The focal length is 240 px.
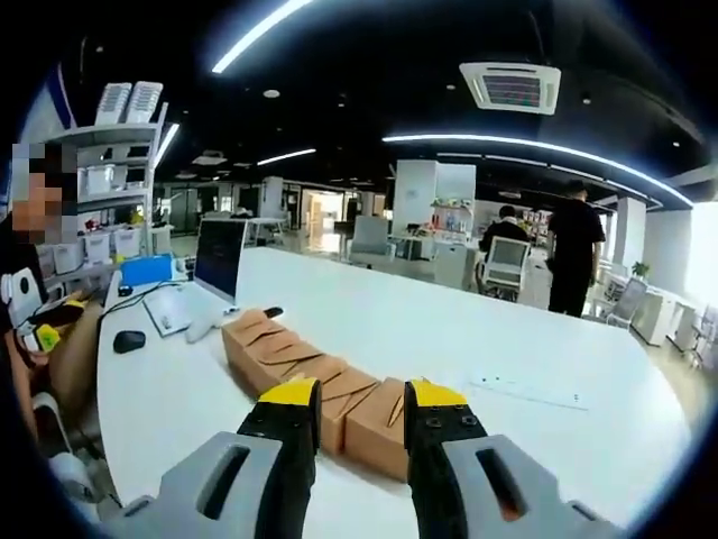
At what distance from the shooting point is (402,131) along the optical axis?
3757mm

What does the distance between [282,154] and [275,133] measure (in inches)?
36.73

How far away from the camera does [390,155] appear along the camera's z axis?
5.073 meters

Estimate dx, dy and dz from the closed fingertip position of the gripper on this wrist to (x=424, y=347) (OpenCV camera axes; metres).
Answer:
(0.133, 0.131, 0.392)

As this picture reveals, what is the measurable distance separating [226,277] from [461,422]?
2.353 feet

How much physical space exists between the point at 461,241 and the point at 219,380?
11.688 feet

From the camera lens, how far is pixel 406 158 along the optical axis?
5169 millimetres

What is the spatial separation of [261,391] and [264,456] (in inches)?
13.20

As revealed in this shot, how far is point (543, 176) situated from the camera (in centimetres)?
393.2

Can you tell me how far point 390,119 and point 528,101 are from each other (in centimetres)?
236.5

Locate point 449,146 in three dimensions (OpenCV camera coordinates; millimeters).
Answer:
(1797, -2554, 4221)

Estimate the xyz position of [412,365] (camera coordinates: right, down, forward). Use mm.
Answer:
(101, 201, 451)

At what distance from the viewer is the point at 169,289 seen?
65.5cm

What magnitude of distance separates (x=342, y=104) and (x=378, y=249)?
2291 mm

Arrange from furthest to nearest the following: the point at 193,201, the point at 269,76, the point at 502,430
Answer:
the point at 193,201 → the point at 269,76 → the point at 502,430

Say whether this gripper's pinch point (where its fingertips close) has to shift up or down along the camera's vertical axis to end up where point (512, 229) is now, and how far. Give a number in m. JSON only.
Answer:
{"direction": "up", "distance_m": 0.486}

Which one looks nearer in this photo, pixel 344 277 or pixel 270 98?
pixel 344 277

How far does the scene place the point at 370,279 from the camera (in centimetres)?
104.7

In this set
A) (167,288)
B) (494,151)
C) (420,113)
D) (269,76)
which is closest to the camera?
(167,288)

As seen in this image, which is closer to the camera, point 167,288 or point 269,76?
point 167,288

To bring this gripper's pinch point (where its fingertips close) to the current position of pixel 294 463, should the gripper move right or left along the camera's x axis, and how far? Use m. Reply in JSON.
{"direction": "left", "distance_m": 0.031}

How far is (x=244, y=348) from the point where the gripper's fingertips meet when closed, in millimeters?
289

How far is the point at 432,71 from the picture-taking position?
1907 mm

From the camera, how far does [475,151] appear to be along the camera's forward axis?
4.148 meters

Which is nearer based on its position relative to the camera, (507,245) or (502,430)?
(502,430)

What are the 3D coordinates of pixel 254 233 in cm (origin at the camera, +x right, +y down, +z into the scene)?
(-250.2, -81.1, 493.4)

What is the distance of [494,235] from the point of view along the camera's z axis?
2.311m
